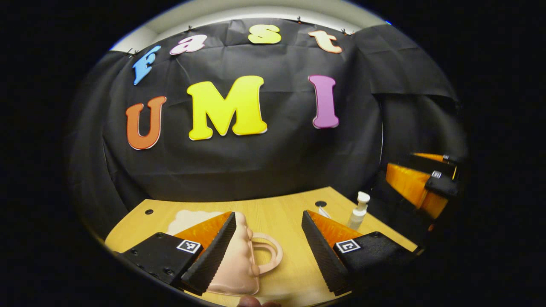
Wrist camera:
### Under 30cm from the camera, the point at [161, 134]?
(A) Yes
(B) No
(B)

### Estimate how far from the lens the point at [274, 208] is.
(A) 54cm
(B) 28cm
(A)

### Quick one: depth of the point at [216, 123]?
(A) 50cm
(B) 33cm
(A)

### What's the z-distance of the point at [300, 195] from the camera?
(A) 62cm
(B) 29cm
(C) 137cm
(D) 13cm
(A)

### how far away is the point at [363, 227] from the camera in this shot
(A) 33cm
(B) 50cm
(C) 15cm
(D) 22cm
(A)

